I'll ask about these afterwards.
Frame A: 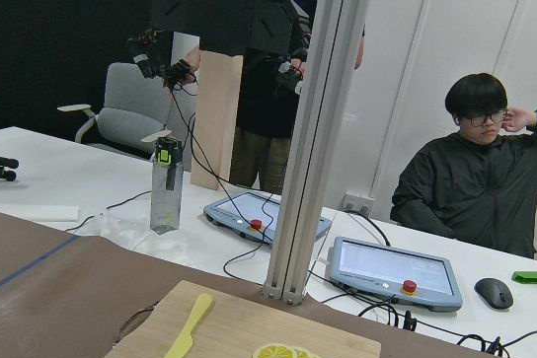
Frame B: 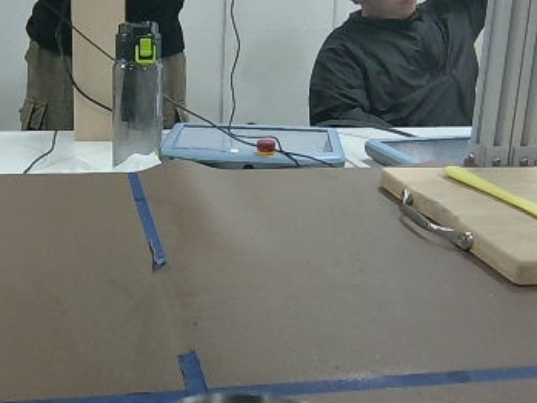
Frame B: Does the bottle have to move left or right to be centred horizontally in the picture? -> Right
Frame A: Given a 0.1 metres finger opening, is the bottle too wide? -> No
